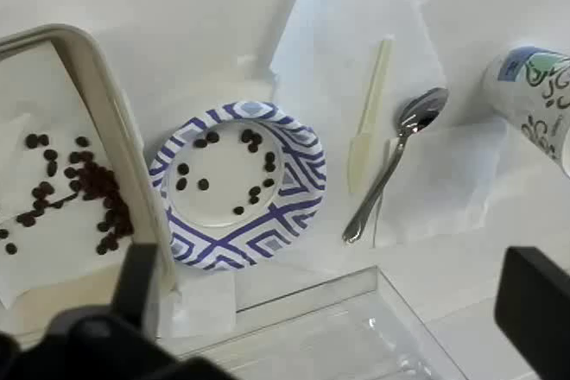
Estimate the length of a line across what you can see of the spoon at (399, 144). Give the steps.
Physical size ≈ 15.5 cm
Opposite edges: (343, 232), (435, 88)
Apparent size = √((435 − 343)² + (232 − 88)²) = 171 px
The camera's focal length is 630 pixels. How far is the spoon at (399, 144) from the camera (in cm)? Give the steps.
Depth = focal length × physical size / apparent size = 630 × 15.5 / 171 = 57.1 cm
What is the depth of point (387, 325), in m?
0.606
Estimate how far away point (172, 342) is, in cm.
61.2
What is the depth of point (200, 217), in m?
0.541
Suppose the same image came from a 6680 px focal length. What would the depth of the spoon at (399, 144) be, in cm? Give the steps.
Depth = focal length × physical size / apparent size = 6680 × 15.5 / 171 = 605.5 cm
